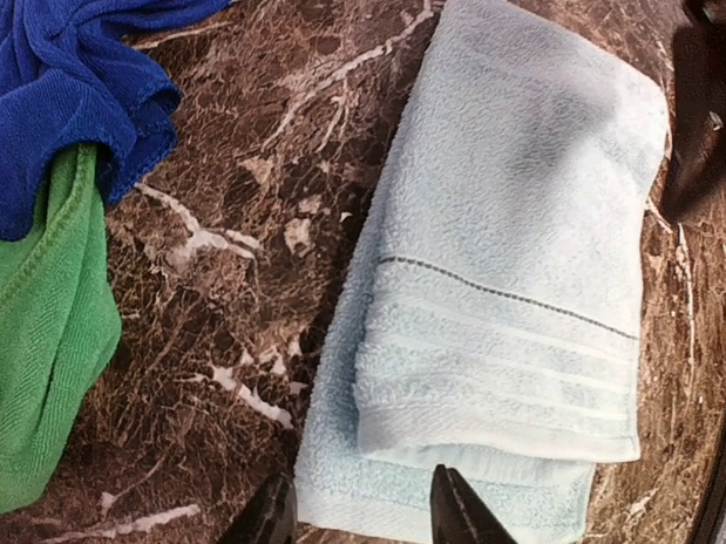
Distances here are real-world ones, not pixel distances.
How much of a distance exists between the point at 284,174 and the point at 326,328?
0.232ft

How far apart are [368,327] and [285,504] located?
75 millimetres

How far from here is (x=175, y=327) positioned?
0.150 meters

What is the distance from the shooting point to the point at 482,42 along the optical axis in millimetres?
191

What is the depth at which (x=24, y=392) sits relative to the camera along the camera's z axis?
10.3cm

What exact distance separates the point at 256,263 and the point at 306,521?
10.4cm

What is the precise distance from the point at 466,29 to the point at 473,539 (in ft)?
0.747

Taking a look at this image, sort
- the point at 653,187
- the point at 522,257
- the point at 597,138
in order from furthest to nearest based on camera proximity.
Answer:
1. the point at 653,187
2. the point at 597,138
3. the point at 522,257

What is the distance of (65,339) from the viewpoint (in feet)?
0.375

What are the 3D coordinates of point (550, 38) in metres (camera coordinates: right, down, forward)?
(0.115, -0.143, 0.200)

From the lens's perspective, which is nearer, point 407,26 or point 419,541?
point 419,541

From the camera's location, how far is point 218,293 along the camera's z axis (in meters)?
0.157

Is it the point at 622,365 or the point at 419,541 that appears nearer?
the point at 419,541

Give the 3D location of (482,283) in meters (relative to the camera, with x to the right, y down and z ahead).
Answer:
(0.051, 0.005, 0.166)

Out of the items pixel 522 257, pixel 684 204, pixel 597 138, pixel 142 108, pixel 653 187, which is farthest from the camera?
pixel 653 187

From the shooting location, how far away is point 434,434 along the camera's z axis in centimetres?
12.3

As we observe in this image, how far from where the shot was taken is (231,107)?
17.5cm

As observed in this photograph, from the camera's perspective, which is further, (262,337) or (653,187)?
(653,187)

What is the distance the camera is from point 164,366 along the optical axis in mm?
146

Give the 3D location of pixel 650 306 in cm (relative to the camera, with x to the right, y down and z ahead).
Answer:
(17.9, 2.1, 20.6)

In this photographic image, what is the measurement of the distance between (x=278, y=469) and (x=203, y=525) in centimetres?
4.2

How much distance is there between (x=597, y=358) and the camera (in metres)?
0.174

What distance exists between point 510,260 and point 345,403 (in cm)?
9.5
